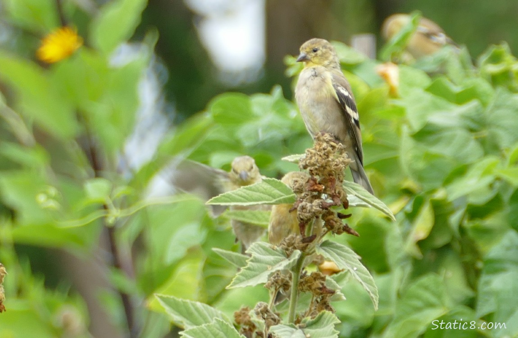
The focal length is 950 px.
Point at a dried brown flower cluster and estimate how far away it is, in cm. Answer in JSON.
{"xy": [324, 185], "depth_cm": 62.2}
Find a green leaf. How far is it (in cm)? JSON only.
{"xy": [256, 194], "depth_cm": 63.4}
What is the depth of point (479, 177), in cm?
77.3
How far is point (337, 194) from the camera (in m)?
0.621
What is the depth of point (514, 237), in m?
0.780
